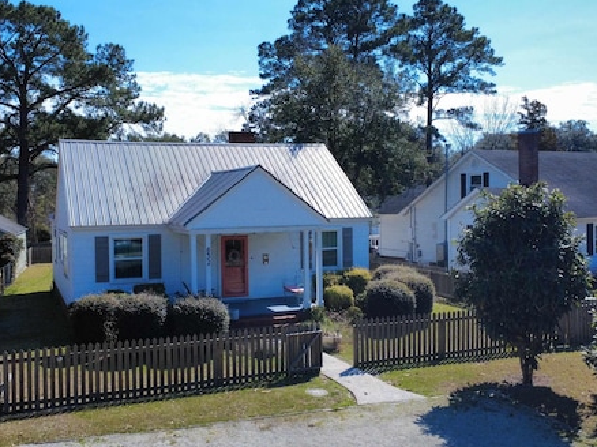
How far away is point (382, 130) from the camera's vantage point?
40.5m

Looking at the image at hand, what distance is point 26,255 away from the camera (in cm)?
4147

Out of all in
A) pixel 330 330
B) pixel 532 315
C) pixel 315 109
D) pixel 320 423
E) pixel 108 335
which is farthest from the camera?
pixel 315 109

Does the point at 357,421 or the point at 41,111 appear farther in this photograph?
the point at 41,111

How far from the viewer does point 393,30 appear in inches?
2037

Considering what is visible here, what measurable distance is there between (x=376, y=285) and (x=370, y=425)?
29.1 ft

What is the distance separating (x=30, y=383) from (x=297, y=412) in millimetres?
4827

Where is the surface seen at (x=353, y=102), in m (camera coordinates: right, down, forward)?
(3.52, -7.74, 40.22)

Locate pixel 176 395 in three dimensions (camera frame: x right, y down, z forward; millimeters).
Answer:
(-2376, 3348, 12203)

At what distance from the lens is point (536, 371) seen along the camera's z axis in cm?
1430

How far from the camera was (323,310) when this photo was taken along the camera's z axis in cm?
1946

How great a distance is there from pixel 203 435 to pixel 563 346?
35.3ft

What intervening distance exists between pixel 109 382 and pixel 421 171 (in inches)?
1345

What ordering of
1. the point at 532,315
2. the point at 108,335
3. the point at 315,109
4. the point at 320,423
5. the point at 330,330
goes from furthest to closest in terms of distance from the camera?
the point at 315,109, the point at 330,330, the point at 108,335, the point at 532,315, the point at 320,423

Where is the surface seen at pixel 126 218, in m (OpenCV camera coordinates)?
(-5.53, -0.15, 19.89)

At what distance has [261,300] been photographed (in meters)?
21.1

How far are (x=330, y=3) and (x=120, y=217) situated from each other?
3648 centimetres

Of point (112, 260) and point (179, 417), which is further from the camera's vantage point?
point (112, 260)

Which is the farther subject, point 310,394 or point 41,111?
point 41,111

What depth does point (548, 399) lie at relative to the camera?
12153 mm

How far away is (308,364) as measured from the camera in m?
13.8

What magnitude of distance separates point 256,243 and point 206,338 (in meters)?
8.68

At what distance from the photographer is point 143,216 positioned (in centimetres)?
2022
